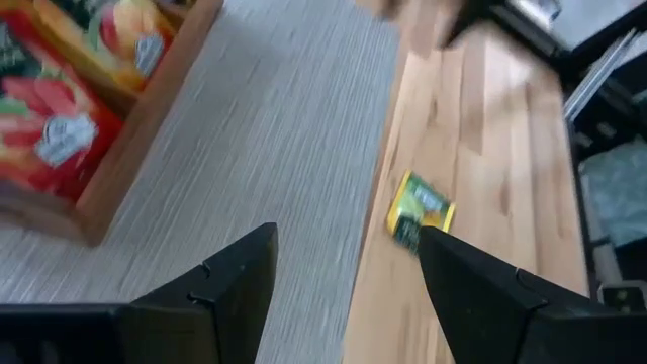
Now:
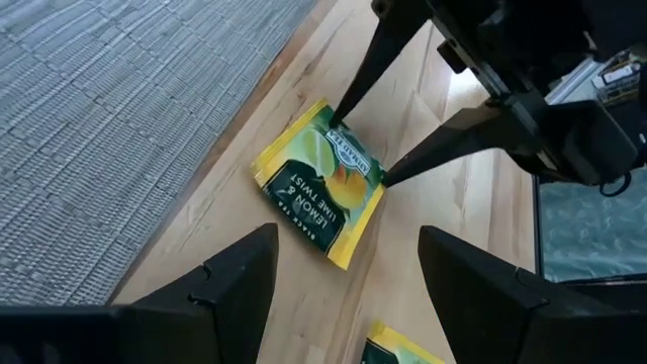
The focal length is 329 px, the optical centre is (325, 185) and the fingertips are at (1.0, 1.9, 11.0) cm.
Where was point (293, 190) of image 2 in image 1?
[407, 230]
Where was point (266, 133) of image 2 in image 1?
[384, 207]
